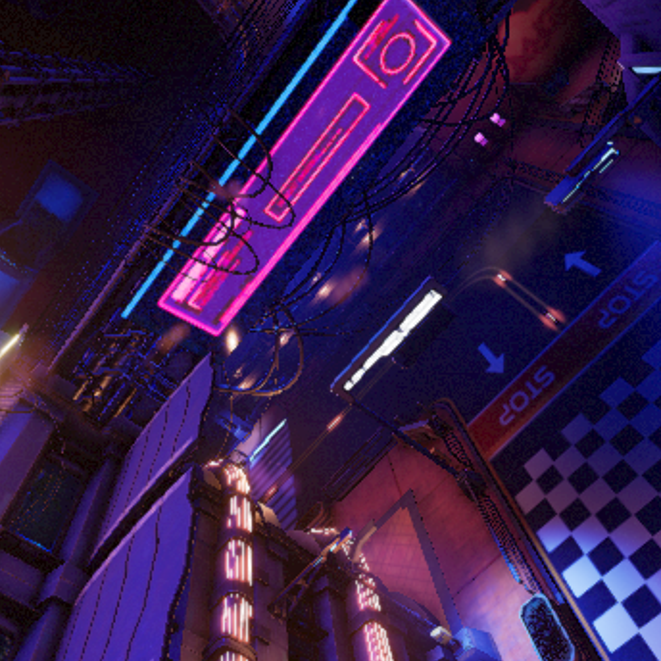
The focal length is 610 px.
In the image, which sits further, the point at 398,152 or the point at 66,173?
the point at 66,173

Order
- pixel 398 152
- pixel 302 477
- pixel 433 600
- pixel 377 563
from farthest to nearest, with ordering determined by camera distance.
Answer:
pixel 398 152, pixel 302 477, pixel 377 563, pixel 433 600

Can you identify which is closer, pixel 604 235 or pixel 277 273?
pixel 277 273

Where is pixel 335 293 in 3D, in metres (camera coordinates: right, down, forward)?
(0.07, -2.90, 47.00)

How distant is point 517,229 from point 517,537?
1834cm

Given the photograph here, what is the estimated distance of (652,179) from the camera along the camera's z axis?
27836 mm

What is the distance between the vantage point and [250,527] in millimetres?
16961

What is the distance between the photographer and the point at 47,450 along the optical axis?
15411mm

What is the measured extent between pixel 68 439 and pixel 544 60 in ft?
127

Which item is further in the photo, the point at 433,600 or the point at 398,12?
the point at 433,600

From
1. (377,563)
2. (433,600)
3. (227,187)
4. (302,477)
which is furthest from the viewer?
(302,477)

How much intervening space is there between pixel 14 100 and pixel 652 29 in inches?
981

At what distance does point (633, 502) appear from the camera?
19.6 meters

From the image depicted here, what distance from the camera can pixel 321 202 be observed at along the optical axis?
807 inches

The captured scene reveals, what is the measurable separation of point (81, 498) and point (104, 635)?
22.0 feet

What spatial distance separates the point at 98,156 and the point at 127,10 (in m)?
20.3

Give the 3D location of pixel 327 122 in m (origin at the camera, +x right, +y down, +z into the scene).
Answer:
(-0.20, -6.49, 19.07)

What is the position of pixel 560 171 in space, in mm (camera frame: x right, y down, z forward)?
(11910, -8498, 34504)

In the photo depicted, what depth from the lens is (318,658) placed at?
16899mm

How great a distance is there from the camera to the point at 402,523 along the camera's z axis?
27.1 meters

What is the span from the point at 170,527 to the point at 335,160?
13.6 meters

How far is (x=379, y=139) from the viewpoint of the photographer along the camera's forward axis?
65.7 ft

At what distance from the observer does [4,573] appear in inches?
462
